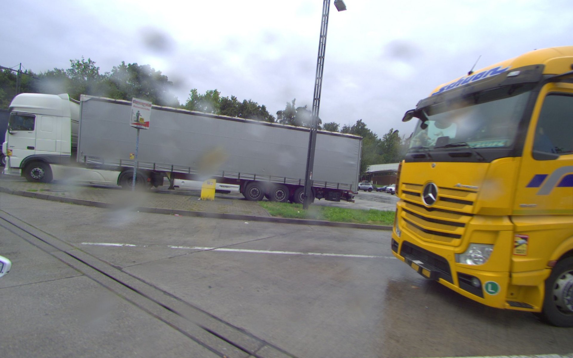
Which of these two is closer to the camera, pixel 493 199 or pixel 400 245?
pixel 493 199

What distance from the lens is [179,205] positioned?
32.0 ft

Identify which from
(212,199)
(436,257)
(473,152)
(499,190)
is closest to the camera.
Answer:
(499,190)

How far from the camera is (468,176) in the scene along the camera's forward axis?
3.98m

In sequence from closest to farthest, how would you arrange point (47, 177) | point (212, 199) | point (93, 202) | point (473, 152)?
point (473, 152), point (93, 202), point (212, 199), point (47, 177)

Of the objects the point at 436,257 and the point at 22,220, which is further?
the point at 22,220

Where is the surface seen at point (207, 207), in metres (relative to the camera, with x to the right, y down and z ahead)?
(-2.71, 0.68, 9.97)

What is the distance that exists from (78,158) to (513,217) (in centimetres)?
1543

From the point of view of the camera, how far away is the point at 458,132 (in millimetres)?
5951

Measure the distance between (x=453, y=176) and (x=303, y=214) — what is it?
6.36m

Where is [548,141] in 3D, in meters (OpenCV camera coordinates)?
(3.36, -0.56, 3.81)

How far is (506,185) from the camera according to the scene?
3542mm

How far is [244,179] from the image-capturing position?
14981 mm

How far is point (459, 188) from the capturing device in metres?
4.10

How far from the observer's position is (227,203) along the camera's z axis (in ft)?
37.6

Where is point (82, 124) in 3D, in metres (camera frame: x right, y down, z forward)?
(-9.07, -2.67, 13.00)

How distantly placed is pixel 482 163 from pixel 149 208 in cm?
851

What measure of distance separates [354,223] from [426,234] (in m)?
5.62

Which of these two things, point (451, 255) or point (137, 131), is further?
point (137, 131)

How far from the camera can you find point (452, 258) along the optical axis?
4110mm

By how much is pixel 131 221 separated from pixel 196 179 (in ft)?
24.0

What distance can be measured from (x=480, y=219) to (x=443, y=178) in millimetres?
820

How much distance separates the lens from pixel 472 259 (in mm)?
3865
